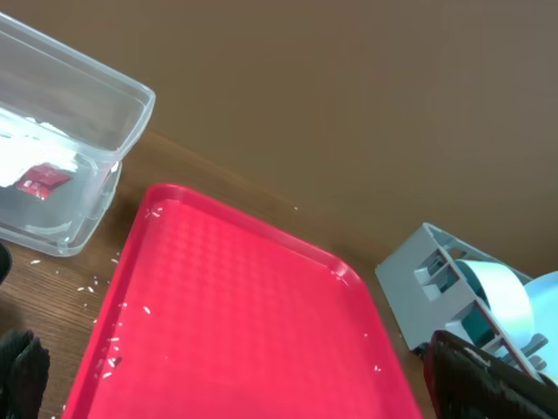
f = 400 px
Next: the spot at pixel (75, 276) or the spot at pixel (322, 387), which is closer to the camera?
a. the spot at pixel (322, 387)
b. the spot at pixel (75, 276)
b. the spot at pixel (75, 276)
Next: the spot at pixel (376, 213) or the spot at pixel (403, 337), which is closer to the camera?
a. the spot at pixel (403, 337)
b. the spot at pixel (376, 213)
a. the spot at pixel (403, 337)
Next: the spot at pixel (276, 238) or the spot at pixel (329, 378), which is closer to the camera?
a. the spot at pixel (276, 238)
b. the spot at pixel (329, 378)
b. the spot at pixel (329, 378)
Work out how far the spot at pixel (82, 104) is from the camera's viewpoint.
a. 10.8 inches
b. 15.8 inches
b. 15.8 inches
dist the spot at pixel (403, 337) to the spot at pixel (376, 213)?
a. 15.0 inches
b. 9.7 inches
b. 9.7 inches
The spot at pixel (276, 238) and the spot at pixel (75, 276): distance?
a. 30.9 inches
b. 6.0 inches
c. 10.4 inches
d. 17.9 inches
c. 10.4 inches
